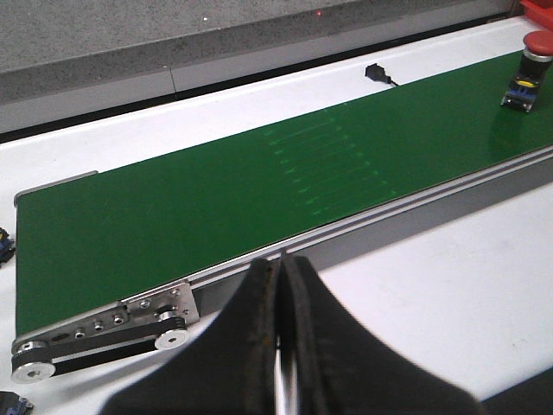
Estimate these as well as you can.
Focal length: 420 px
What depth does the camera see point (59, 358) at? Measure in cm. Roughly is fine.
About 31 cm from the camera.
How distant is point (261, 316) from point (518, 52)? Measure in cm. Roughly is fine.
~57 cm
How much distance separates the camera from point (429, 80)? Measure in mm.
The depth is 498 mm.
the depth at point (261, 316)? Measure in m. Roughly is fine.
About 0.09 m.
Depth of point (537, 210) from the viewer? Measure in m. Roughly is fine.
Roughly 0.46 m.
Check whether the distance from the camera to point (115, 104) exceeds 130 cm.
No
